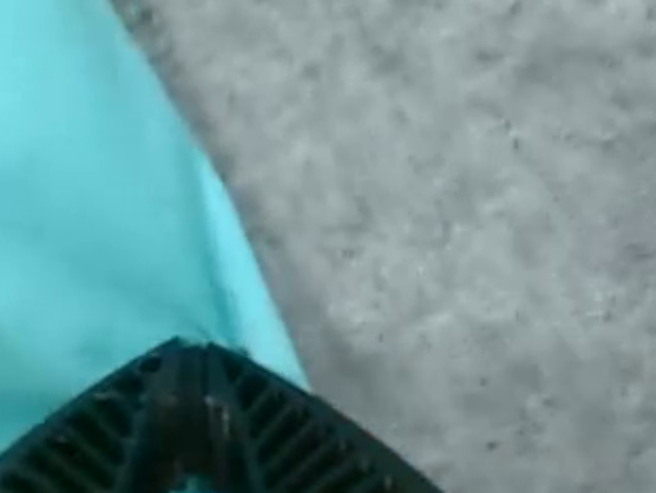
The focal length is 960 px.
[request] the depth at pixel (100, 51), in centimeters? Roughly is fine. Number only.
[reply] 11
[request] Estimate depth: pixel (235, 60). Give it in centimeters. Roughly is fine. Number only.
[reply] 12
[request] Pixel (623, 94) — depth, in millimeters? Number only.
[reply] 127
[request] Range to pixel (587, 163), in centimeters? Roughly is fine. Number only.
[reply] 13
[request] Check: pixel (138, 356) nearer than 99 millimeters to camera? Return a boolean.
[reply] False
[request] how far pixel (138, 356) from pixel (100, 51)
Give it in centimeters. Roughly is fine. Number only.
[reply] 4
